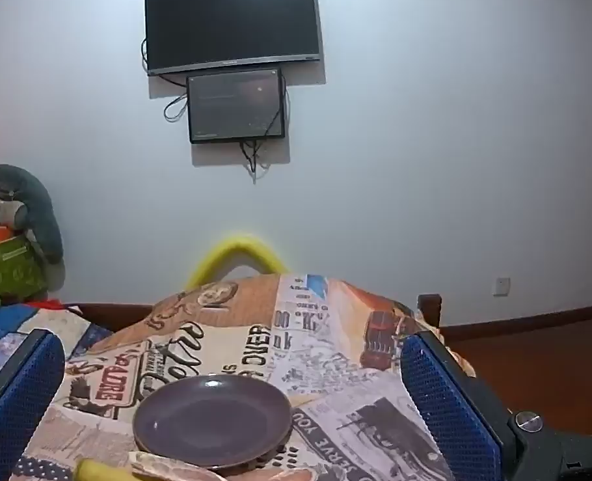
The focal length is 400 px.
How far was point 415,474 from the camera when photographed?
1.250 ft

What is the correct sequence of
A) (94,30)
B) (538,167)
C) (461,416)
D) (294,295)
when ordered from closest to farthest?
(461,416)
(294,295)
(94,30)
(538,167)

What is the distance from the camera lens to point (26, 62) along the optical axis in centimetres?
154.4

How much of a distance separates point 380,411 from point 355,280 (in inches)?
51.18

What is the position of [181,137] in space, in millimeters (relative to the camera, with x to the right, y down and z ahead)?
(-486, -445, 1638)

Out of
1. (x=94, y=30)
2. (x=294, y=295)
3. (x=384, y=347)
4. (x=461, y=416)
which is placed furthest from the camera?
(x=94, y=30)

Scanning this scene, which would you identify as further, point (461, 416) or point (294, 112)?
point (294, 112)

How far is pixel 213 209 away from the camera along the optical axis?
5.596 ft

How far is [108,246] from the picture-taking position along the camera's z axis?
1.737m

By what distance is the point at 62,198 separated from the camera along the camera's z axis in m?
1.685

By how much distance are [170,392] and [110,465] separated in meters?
0.153

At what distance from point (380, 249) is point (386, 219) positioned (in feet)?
0.447

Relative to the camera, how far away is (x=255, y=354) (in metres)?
0.676

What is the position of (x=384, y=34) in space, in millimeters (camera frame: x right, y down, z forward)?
(410, -867, 1544)

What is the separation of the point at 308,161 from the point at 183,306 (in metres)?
0.970

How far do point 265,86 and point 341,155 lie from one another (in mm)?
424

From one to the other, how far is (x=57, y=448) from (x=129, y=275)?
58.87 inches

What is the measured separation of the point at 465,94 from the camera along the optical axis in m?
1.598

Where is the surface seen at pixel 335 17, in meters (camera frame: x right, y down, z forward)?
(0.199, -0.942, 1.530)

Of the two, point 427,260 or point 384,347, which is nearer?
point 384,347

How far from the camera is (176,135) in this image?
64.45 inches

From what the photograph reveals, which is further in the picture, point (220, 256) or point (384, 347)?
point (220, 256)

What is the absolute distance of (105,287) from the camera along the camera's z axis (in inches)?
70.16
